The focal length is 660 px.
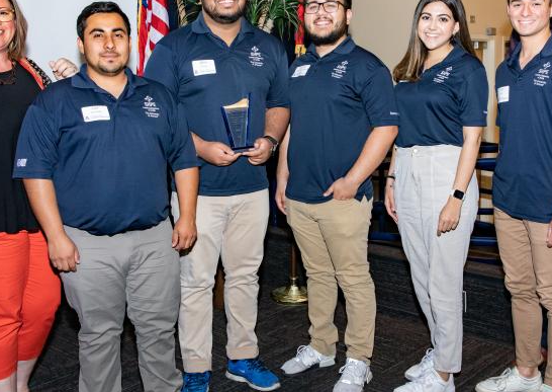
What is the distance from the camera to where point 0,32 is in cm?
224

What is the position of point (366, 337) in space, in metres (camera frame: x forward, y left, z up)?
(2.86, -0.39, -0.61)

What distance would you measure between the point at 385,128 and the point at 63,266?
4.37ft

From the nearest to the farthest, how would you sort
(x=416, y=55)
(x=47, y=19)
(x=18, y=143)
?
(x=18, y=143) < (x=416, y=55) < (x=47, y=19)

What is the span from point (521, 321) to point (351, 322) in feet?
2.29

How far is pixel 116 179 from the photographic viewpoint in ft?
7.22

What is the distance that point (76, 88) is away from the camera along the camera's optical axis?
7.25ft

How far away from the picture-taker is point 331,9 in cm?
267

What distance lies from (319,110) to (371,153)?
28cm

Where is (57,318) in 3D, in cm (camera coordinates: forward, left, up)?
(387, 129, -72)

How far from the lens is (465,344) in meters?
3.40

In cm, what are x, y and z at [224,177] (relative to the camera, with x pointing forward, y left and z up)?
(266, 21, 7)

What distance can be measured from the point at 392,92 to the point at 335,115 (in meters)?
0.25

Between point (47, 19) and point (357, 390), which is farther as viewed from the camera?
point (47, 19)

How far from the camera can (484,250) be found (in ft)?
19.4

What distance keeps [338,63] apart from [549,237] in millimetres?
1057

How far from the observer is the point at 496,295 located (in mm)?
3485

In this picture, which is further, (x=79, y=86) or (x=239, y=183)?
(x=239, y=183)

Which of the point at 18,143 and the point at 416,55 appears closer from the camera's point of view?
the point at 18,143

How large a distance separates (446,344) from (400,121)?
935 mm

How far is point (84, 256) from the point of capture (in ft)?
7.34

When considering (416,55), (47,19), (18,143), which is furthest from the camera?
(47,19)

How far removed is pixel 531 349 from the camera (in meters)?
2.74
